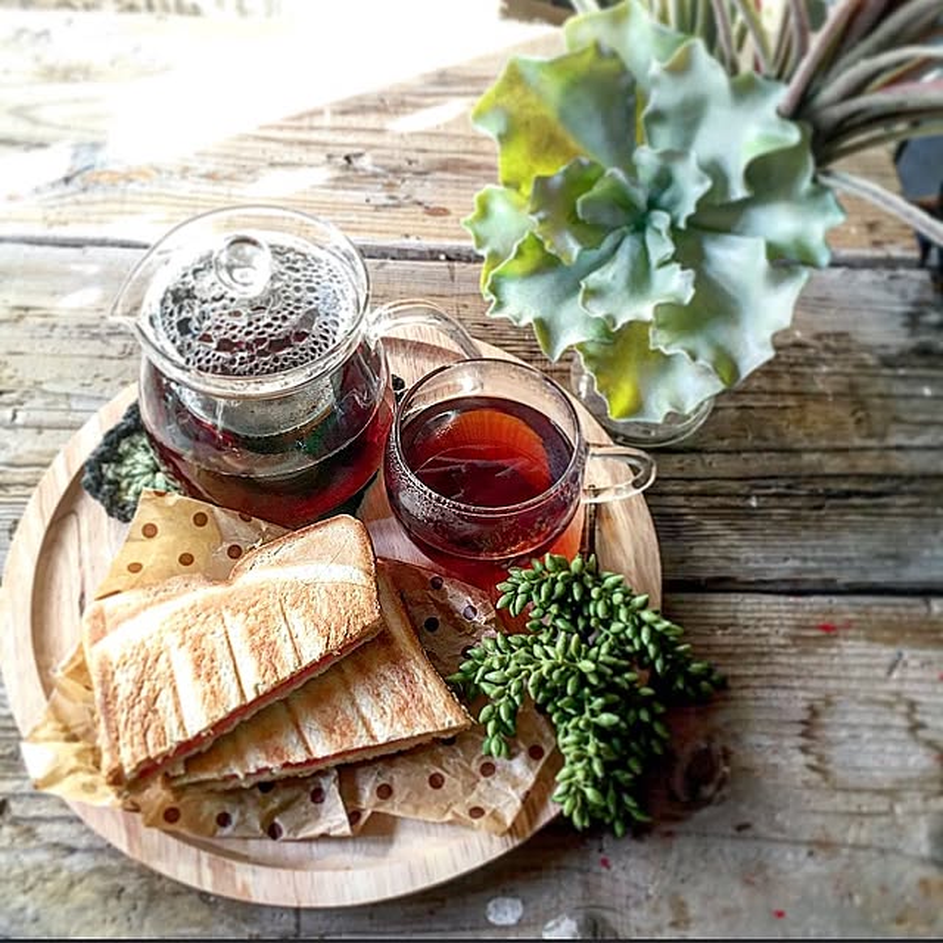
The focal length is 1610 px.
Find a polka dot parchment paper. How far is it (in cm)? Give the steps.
Pixel: (296, 797)
Opposite edges: (67, 660), (544, 766)
Size in pixels = √((544 - 67)² + (766 - 660)²) = 489 px
True size ≈ 18.0 cm
Depth = focal length × true size / size in pixels = 1610 × 18.0 / 489 = 59.3 cm
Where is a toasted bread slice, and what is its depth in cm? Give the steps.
Pixel: (339, 712)
Opposite edges: (174, 783), (433, 668)
Size in pixels = √((433 - 174)² + (783 - 668)²) = 283 px
True size ≈ 10.3 cm
Depth = focal length × true size / size in pixels = 1610 × 10.3 / 283 = 58.6 cm
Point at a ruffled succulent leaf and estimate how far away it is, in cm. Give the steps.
Pixel: (728, 304)
Opposite edges: (702, 364), (758, 239)
Size in pixels = √((758 - 702)² + (364 - 239)²) = 137 px
True size ≈ 5.2 cm
Depth = focal length × true size / size in pixels = 1610 × 5.2 / 137 = 61.1 cm
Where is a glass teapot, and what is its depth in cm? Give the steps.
Pixel: (265, 360)
Opposite edges: (212, 212), (318, 516)
Size in pixels = √((318 - 212)² + (516 - 212)²) = 322 px
True size ≈ 12.2 cm
Depth = focal length × true size / size in pixels = 1610 × 12.2 / 322 = 61.0 cm
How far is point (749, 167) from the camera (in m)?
0.603
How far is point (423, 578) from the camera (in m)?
0.626
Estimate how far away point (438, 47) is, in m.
0.831
